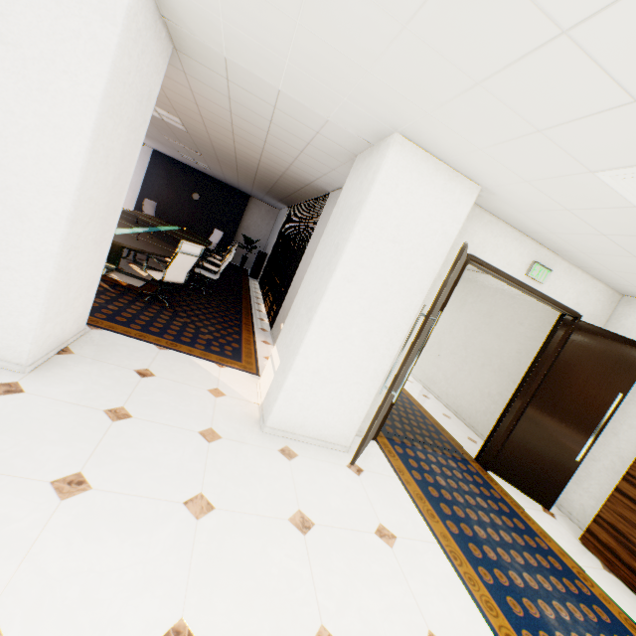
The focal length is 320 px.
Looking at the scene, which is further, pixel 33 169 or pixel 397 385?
pixel 397 385

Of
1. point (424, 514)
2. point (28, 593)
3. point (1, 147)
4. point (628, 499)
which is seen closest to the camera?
point (28, 593)

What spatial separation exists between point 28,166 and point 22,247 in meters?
0.57

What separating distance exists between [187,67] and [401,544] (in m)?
4.89

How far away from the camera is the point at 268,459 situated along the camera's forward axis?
2.83 meters

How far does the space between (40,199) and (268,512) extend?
2.77 metres

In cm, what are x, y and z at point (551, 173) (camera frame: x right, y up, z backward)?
(166, 103, -227)

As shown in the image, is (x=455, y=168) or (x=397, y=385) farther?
(x=397, y=385)

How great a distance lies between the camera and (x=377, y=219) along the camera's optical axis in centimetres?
285

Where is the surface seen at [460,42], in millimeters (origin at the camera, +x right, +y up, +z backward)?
(688, 1331, -1535)

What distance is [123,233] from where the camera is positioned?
5.78 meters

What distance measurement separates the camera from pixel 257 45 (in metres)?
2.32

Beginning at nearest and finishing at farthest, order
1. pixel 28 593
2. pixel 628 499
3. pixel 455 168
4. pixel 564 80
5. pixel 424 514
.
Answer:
1. pixel 28 593
2. pixel 564 80
3. pixel 455 168
4. pixel 424 514
5. pixel 628 499

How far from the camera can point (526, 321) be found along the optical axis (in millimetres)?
5906

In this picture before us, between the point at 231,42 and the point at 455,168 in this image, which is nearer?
the point at 231,42

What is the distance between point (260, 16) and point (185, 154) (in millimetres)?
9488

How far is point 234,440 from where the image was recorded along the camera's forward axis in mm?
2867

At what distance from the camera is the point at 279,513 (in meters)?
2.32

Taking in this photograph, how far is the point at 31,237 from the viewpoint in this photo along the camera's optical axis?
2.32m

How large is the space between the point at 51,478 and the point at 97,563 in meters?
0.62

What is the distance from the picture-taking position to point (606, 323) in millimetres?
4355

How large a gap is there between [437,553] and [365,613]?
1034mm

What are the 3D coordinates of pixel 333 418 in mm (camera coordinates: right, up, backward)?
(162, -1060, -3342)
